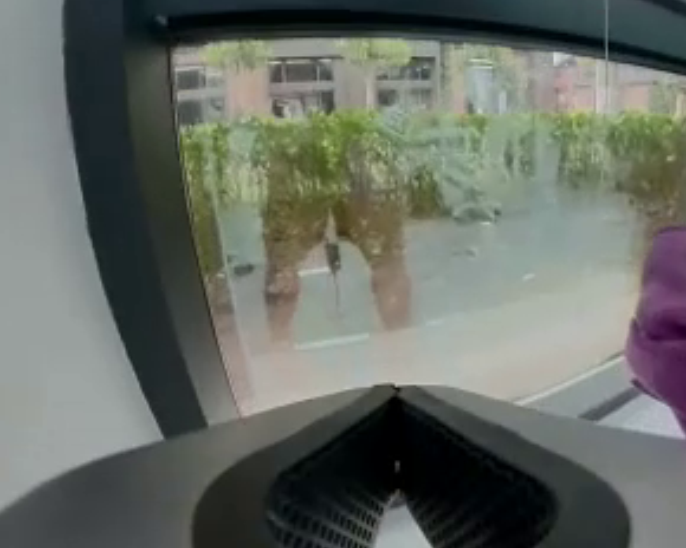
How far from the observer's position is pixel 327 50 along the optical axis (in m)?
0.315

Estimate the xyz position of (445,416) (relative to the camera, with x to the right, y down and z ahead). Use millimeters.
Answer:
(26, 38, 90)

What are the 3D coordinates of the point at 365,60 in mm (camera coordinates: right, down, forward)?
(19, -222, 329)

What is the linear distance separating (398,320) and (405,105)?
28.4 cm

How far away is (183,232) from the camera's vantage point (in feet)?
1.037

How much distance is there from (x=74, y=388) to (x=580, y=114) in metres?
0.712

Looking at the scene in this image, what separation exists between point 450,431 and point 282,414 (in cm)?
4.4

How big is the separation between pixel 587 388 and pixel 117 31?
777 millimetres

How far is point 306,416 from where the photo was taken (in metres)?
0.096

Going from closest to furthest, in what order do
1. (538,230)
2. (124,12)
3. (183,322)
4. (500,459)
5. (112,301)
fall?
(500,459) → (124,12) → (112,301) → (183,322) → (538,230)

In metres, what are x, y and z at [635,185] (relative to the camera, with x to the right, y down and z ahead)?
(0.503, -0.139, 0.484)

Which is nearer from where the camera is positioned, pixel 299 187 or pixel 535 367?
pixel 299 187

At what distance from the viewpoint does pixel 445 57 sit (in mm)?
344

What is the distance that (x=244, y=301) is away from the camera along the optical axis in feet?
1.410

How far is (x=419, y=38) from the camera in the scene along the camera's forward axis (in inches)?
11.68

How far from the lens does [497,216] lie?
0.455 meters

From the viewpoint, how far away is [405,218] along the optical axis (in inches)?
16.86

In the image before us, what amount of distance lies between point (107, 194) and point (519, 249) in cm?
49.4

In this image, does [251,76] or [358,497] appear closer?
[358,497]

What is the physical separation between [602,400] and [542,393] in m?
0.105

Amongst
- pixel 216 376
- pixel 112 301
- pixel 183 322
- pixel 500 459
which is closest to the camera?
pixel 500 459

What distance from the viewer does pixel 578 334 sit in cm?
58.3

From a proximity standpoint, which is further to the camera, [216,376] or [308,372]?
[308,372]
